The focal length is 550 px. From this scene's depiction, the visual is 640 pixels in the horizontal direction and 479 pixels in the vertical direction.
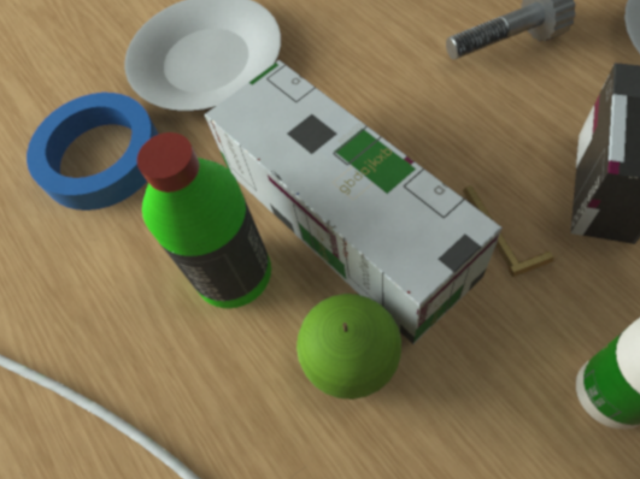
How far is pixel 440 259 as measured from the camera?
0.32 metres

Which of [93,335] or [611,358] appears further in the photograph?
[93,335]

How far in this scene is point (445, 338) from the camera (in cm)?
37.4

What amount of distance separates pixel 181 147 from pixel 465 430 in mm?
244

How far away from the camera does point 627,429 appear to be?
33.5cm

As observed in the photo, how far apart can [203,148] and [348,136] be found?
0.16 metres

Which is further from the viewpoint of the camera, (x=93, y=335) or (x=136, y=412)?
(x=93, y=335)

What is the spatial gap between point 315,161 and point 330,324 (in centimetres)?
11.1

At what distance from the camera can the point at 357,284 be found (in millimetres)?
383

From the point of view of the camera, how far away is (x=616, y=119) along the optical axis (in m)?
0.35

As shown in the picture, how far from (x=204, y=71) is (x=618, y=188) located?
0.36m

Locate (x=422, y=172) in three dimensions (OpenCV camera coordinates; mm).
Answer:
(66, -43, 353)

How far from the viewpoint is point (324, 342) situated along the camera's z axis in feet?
1.05

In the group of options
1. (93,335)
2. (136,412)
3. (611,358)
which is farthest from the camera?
(93,335)

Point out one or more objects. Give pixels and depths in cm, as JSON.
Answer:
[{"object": "bottle", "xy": [203, 222], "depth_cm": 30.8}, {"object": "plate", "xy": [201, 51], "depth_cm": 53.0}, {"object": "box", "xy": [353, 197], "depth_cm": 34.9}]

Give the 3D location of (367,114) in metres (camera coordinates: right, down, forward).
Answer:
(0.040, -0.108, 0.476)

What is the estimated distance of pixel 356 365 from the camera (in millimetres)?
316

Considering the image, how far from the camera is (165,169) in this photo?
28.4 cm
